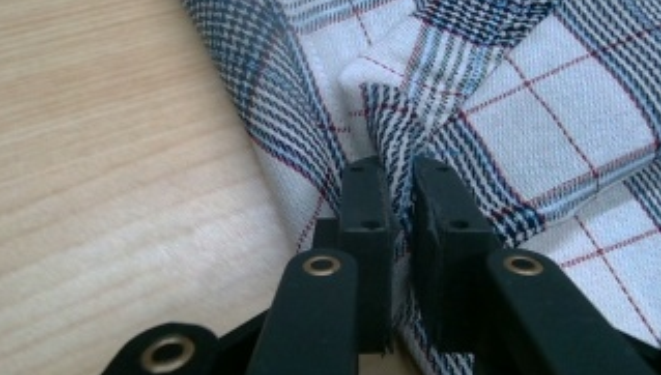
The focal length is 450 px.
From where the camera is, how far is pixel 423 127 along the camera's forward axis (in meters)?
0.112

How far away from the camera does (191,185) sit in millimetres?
123

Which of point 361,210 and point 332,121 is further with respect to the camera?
point 332,121

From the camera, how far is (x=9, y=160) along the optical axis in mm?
126

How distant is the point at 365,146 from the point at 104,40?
97mm

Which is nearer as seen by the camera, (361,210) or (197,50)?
(361,210)

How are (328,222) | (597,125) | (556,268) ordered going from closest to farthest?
1. (556,268)
2. (328,222)
3. (597,125)

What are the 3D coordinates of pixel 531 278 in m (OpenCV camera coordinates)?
(0.031, 0.014, 0.067)

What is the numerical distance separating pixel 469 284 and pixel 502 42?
0.092 m

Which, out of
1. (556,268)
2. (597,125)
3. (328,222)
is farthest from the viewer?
(597,125)

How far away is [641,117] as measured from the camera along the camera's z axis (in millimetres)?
112

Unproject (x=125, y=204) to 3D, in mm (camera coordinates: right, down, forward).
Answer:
(-53, 4, 120)

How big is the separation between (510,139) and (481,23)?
5.2 cm

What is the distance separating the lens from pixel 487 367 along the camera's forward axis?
71 mm

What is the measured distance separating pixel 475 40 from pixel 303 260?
99 mm

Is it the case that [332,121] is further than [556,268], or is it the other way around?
[332,121]

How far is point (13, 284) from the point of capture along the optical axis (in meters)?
0.111

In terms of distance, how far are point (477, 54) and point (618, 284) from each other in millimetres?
75

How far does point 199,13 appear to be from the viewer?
13.3cm

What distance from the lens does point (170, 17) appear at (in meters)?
0.151

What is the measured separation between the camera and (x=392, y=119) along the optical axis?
10.4 cm

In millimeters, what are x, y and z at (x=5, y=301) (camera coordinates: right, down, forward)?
(-76, 27, 109)

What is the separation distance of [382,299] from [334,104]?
5.8cm
